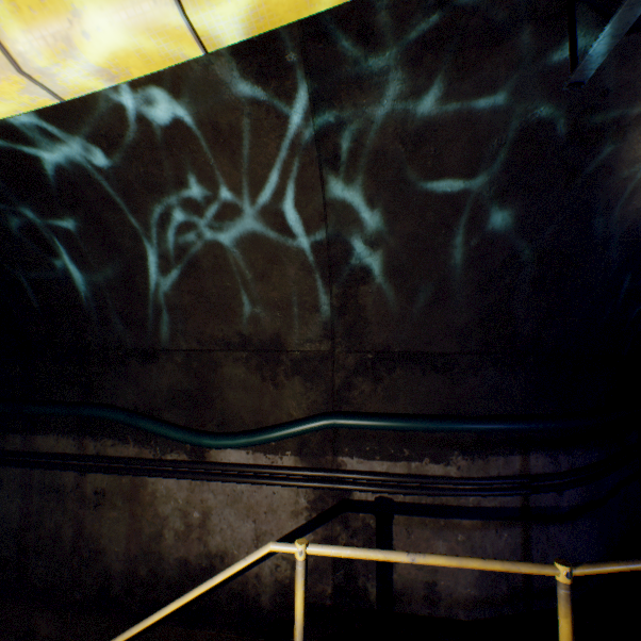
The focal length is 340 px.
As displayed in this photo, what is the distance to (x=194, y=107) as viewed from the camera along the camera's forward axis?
2.12m

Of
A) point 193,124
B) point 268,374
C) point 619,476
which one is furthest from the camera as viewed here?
point 619,476

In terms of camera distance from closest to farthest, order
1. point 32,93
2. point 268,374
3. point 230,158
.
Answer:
1. point 32,93
2. point 230,158
3. point 268,374

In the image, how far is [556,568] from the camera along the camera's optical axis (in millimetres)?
1562

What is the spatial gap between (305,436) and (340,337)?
0.98 m

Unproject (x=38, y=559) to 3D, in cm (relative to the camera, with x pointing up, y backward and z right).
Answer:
(-244, -347, -287)

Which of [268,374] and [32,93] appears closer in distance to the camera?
[32,93]

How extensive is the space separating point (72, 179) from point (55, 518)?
3.31 m

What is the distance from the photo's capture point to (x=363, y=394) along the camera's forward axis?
10.1 feet

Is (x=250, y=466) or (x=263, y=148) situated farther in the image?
(x=250, y=466)

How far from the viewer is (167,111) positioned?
2154 mm

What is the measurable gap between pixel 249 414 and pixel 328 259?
5.39ft

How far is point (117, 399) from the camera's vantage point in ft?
11.4

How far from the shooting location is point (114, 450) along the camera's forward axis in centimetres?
344

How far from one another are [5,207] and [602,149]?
4.50 m

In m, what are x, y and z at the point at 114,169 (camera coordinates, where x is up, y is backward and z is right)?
(1.11, -2.54, -1.51)

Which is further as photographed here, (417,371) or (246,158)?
(417,371)

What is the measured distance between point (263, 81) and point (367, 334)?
6.48 feet

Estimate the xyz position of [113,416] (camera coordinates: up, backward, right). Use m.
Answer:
(-0.94, -3.31, -2.00)

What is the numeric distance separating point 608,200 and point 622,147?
40 centimetres

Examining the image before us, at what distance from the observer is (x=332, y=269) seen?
2.86 m

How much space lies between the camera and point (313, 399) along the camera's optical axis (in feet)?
10.4

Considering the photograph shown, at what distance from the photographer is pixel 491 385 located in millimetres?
2985
